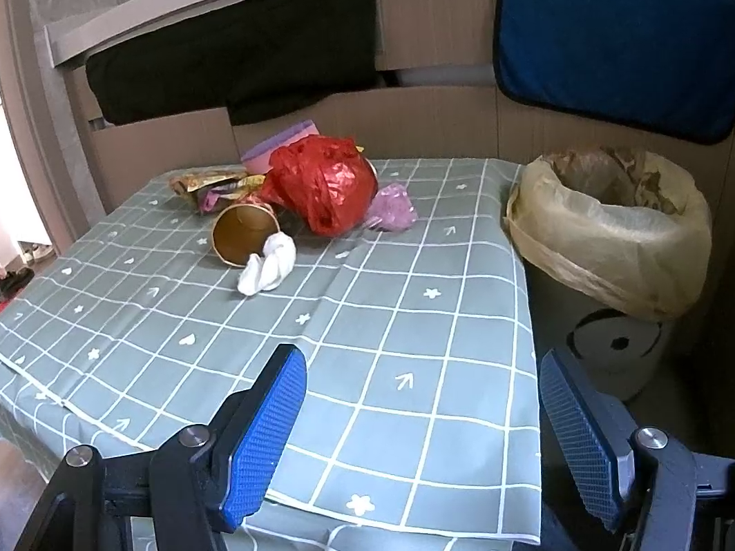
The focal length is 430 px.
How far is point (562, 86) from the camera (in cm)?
51.5
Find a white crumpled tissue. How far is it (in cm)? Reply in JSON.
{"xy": [269, 262], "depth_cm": 37.0}
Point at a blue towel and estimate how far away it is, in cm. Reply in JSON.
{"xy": [621, 62], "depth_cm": 47.7}
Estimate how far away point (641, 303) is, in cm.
39.2
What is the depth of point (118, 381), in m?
0.265
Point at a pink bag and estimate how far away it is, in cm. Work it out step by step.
Pixel: (393, 208)
Opposite edges: (363, 222), (411, 201)
Size in pixels = √((411 − 363)² + (222 − 201)²) = 52 px
Physical size ≈ 5.4 cm
Depth = focal length × physical size ÷ size in pixels = 430 × 5.4 ÷ 52 = 44.7 cm
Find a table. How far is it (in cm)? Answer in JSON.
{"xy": [421, 324], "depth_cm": 32.2}
